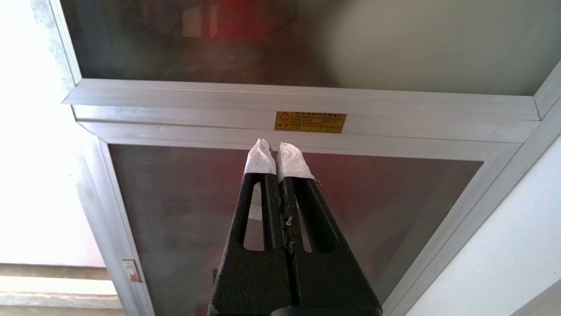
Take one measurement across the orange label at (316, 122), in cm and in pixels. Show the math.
Real size ≈ 8.6 cm
Endpoints: (275, 121), (343, 123)
Size in pixels = sqrt((343 - 275)^2 + (123 - 121)^2) = 68 px
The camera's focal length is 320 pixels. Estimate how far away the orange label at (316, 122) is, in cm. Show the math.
Depth = focal length * real size / size in pixels = 320 * 8.6 / 68 = 40.5 cm
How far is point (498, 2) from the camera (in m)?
0.314
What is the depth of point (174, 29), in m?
0.331
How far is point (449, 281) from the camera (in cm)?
61.0
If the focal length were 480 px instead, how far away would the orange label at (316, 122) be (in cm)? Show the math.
Depth = focal length * real size / size in pixels = 480 * 8.6 / 68 = 60.7 cm
